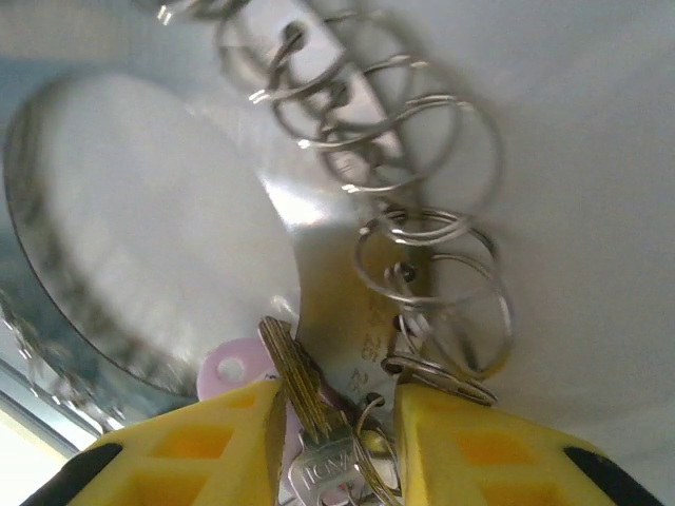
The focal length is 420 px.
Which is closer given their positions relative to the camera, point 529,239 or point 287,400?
point 529,239

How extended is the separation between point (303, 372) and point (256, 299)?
22mm

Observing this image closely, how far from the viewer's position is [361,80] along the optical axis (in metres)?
0.068

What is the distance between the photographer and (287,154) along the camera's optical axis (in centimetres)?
8.0

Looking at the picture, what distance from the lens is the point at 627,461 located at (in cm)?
8.0

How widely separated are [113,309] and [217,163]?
0.073 m

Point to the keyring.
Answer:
(317, 265)

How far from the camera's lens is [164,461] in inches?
2.38

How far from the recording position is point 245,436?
0.220ft

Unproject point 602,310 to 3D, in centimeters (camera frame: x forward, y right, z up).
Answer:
(7.0, 4.5, -1.0)

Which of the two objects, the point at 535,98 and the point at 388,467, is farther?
the point at 388,467

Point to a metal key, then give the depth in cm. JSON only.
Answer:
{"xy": [301, 391], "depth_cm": 9.1}

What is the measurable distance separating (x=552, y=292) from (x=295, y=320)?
2.15 inches

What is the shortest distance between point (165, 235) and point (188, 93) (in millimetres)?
39

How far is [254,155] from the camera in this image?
0.275ft

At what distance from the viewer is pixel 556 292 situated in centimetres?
7.2

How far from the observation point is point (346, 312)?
0.087 m

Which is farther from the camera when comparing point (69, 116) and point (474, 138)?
point (69, 116)

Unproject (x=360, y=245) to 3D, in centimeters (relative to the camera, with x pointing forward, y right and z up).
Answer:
(7.9, 0.5, 0.2)
